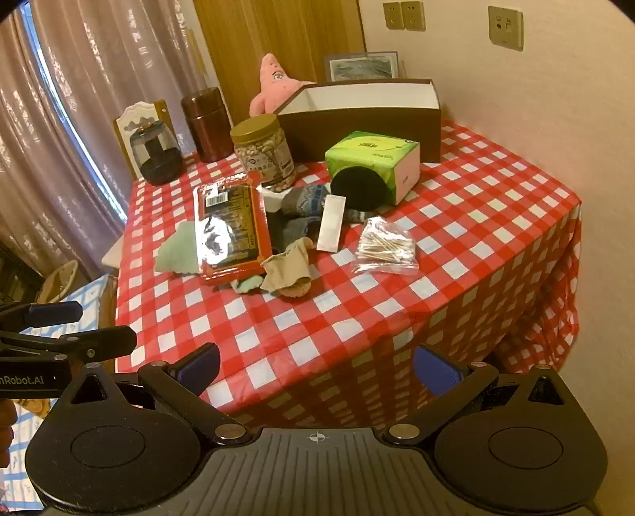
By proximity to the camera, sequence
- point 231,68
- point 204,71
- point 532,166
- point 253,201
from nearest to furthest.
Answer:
point 253,201 → point 532,166 → point 231,68 → point 204,71

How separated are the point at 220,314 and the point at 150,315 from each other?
0.128 metres

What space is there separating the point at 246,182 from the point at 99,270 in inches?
76.16

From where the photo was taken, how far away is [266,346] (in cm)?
33.5

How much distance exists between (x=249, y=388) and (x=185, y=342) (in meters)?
0.121

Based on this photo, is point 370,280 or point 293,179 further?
point 293,179

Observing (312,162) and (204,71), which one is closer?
(312,162)

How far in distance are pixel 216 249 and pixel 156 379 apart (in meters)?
0.342

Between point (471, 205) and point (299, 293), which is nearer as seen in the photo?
point (299, 293)

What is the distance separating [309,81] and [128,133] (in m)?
0.858

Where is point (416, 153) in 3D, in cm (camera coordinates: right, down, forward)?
(16.3, -19.7, 44.1)

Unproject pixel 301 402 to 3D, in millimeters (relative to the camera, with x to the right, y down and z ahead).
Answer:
(-18, 152, 327)

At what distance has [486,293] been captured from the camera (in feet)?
1.203

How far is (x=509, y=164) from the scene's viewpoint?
49.1 cm

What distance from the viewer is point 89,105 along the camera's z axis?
1071 millimetres

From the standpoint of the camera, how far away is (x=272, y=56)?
0.695m

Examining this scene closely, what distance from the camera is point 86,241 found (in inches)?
60.83

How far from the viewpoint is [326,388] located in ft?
1.083

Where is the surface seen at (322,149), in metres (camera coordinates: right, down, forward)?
(0.012, -0.258, 0.579)

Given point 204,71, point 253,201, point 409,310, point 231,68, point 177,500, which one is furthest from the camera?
point 204,71

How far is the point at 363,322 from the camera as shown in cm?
32.9

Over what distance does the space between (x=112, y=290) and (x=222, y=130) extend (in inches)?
30.37

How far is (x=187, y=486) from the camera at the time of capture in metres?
0.041
